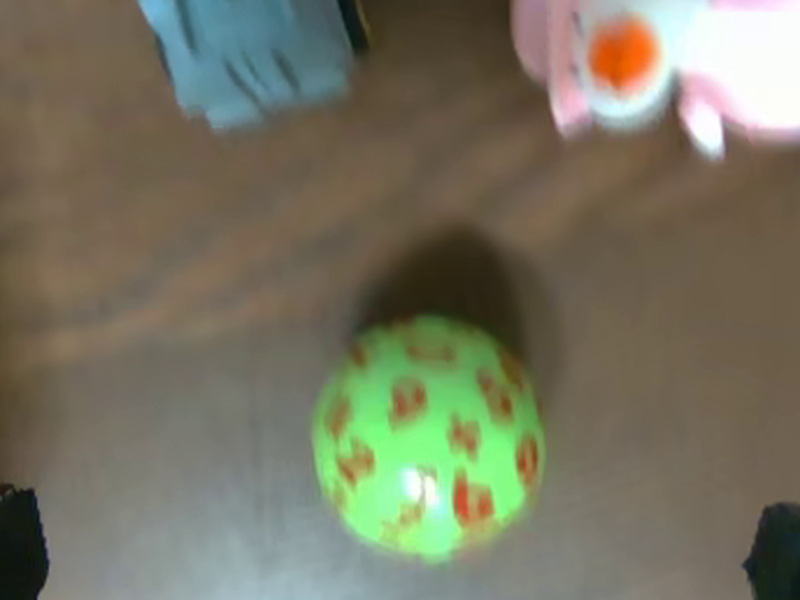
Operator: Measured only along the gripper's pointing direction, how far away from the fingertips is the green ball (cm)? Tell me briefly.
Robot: 8.0 cm or so.
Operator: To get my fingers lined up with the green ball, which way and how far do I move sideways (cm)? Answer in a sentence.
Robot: That's 1.0 cm to the right.
